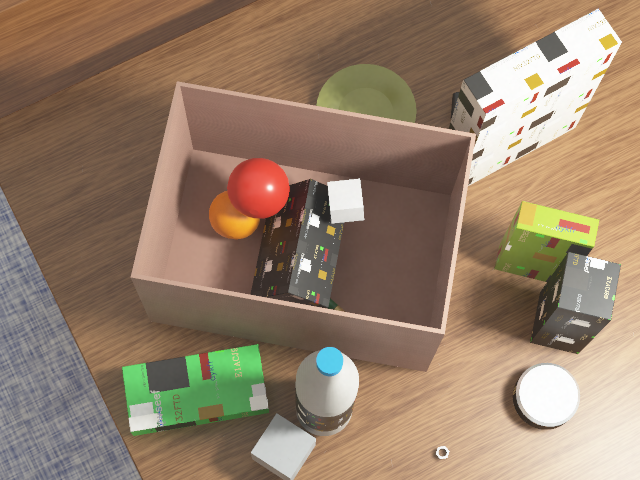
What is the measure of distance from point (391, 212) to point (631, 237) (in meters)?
0.34

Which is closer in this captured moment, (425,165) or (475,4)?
(425,165)

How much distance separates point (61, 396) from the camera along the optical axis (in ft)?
8.19

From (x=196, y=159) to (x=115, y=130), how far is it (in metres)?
0.12

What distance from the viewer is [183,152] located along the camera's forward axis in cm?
173.2

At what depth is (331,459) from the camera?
66.58 inches

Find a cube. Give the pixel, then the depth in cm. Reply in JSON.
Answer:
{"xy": [283, 448], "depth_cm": 163.4}

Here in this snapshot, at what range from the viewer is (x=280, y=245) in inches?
66.64

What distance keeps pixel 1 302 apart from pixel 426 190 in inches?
43.36

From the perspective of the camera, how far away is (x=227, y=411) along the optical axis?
65.79 inches

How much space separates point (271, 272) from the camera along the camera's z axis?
1.69 m

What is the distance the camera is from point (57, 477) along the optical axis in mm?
2451

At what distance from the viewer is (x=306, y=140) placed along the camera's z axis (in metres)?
1.71

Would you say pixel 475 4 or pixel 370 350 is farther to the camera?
pixel 475 4

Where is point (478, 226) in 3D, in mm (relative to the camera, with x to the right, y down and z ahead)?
(221, -19, 1792)

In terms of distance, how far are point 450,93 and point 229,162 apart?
1.098 feet

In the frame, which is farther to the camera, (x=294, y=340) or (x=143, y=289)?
(x=294, y=340)

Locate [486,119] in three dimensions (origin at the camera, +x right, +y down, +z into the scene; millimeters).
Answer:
(203, -147, 1564)
